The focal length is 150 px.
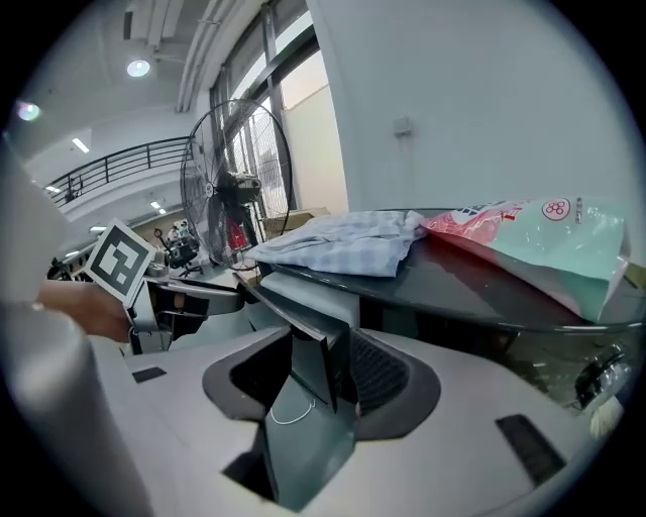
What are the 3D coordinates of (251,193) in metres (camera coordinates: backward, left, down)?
(-0.645, 0.331, -0.290)

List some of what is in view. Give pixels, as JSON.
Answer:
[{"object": "drawer", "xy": [308, 307]}]

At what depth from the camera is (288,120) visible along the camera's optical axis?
1.377 metres

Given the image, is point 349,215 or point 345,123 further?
point 345,123

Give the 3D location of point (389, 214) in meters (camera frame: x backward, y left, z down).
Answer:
(-0.239, -0.110, -0.069)

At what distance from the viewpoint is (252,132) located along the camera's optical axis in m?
1.803

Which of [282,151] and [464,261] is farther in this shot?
[282,151]

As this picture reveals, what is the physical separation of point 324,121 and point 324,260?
1.570 metres

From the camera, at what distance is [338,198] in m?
1.388

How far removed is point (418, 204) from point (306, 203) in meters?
1.246

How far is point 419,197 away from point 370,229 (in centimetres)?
68.9

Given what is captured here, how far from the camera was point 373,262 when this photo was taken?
12.5cm

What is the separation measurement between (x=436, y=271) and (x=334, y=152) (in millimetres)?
1438

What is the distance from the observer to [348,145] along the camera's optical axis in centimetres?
77.5

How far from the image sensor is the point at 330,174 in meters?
1.334

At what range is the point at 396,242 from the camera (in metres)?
0.134

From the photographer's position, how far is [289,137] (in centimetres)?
146.5
